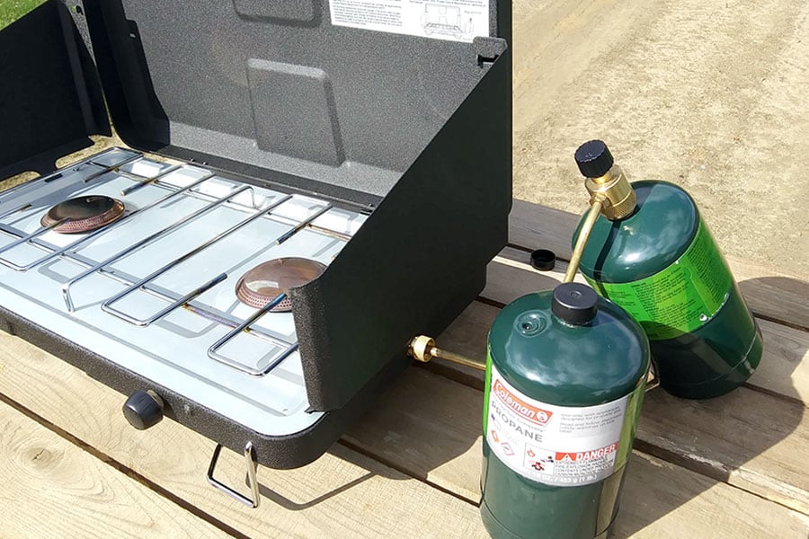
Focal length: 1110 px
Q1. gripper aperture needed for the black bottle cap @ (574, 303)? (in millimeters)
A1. 28

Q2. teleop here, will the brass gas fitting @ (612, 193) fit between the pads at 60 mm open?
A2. Yes.

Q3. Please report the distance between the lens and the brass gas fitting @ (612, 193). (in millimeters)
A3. 802

